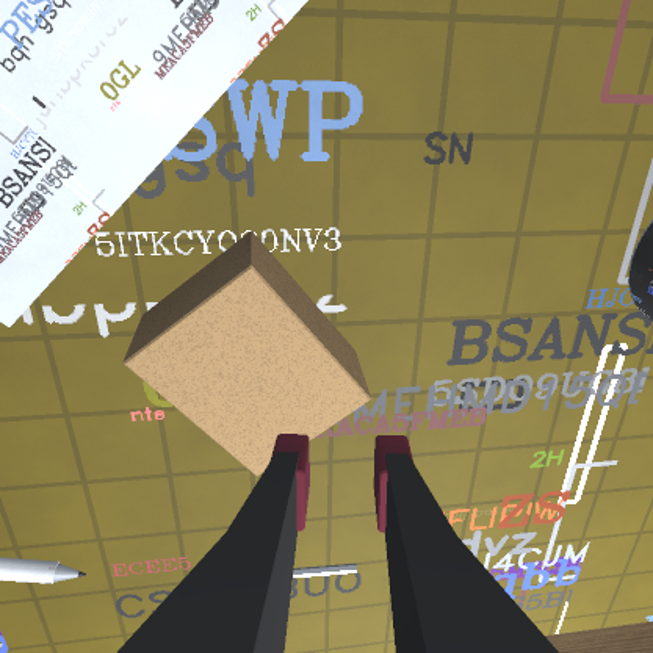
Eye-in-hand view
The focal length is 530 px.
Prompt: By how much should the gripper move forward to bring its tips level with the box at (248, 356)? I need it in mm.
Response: 40 mm

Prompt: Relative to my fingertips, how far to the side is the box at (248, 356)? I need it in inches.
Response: 1.4 in to the left

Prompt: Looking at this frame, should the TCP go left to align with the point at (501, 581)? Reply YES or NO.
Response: NO

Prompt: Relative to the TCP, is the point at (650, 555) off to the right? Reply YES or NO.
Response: YES

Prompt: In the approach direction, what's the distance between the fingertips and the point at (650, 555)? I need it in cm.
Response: 16.4 cm

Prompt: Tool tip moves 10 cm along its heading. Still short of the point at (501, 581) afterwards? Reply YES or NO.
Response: YES

